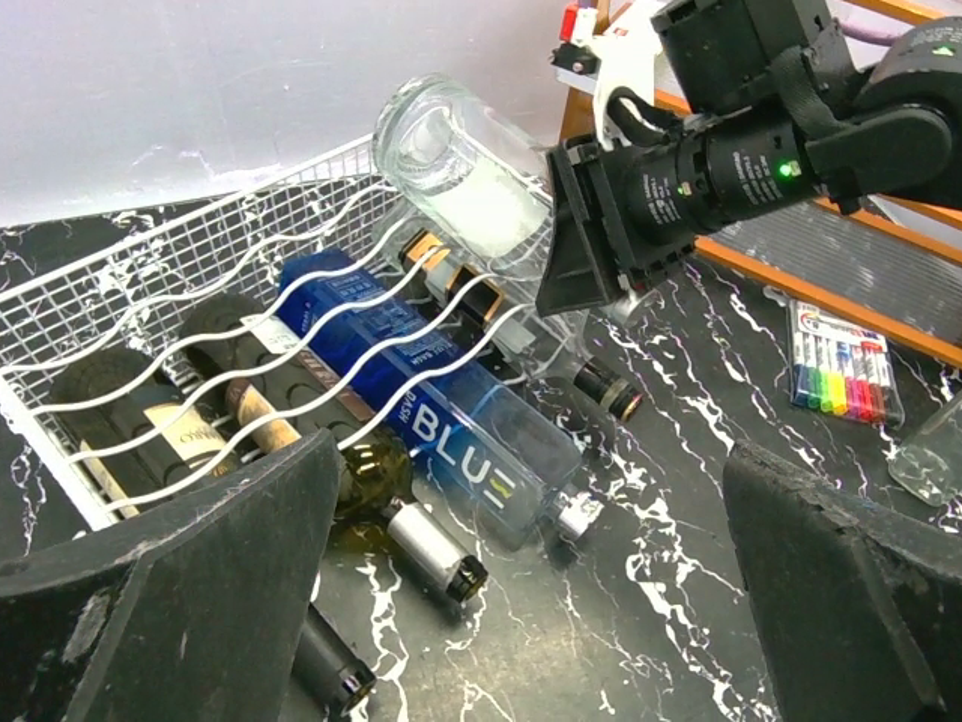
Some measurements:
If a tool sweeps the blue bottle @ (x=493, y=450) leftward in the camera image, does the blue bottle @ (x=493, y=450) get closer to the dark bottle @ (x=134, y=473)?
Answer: yes
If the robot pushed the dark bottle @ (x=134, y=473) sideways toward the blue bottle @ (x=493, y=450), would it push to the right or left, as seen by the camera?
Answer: right
